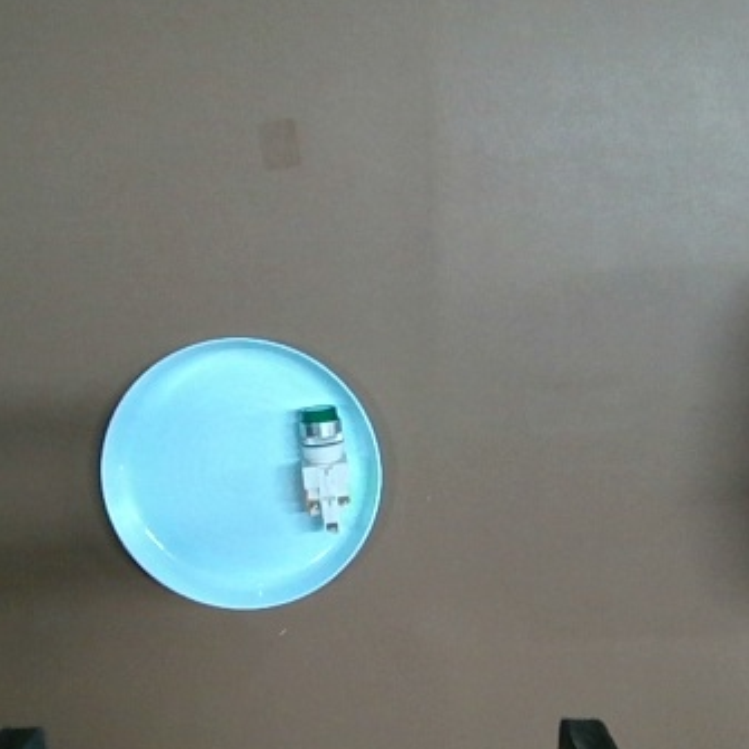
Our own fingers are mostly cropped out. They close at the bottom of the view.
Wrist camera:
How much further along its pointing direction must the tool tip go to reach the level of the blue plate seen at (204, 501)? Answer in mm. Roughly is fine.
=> 418 millimeters.
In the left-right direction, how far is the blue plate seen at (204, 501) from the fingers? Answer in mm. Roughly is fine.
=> 97 millimeters left.
